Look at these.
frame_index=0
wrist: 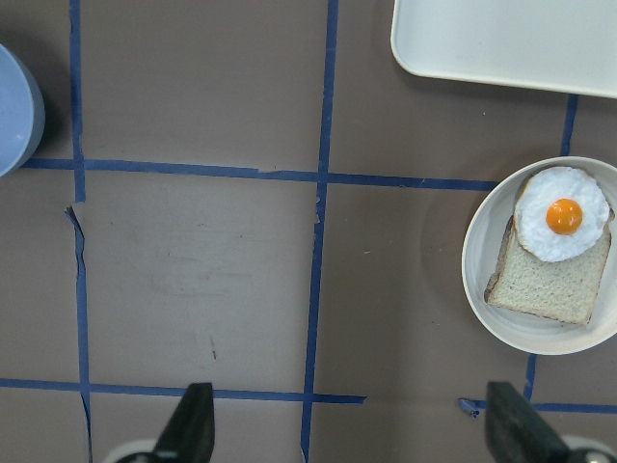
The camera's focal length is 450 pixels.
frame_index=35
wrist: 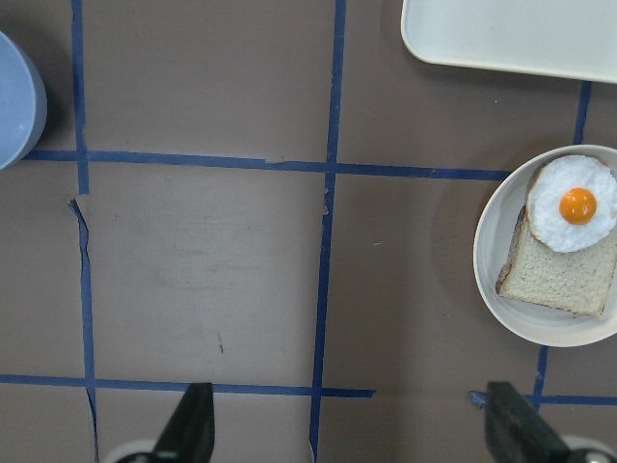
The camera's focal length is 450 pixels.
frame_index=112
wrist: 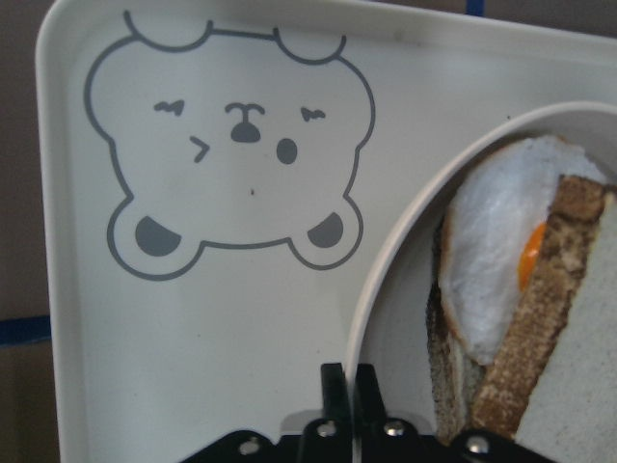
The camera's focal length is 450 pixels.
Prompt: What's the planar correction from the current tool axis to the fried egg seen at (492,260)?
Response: 5.2 cm right / 4.7 cm up

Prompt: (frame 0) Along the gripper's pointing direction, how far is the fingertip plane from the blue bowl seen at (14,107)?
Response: 27.5 cm

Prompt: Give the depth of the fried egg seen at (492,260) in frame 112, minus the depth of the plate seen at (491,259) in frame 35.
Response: -28.6 cm

